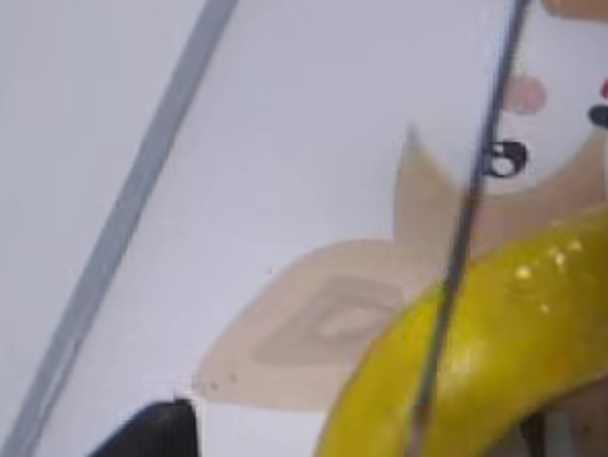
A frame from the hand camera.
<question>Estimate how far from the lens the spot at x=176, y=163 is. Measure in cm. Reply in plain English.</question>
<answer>Judging by eye, the spot at x=176, y=163 is 25.7 cm from the camera.</answer>
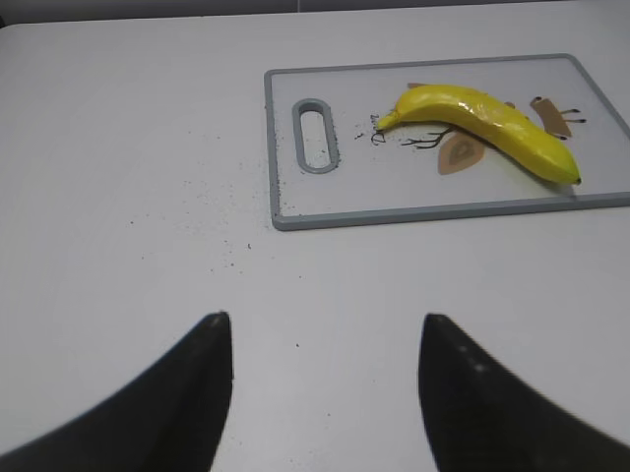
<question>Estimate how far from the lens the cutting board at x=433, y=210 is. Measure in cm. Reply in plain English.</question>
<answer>Judging by eye, the cutting board at x=433, y=210 is 41.7 cm from the camera.</answer>
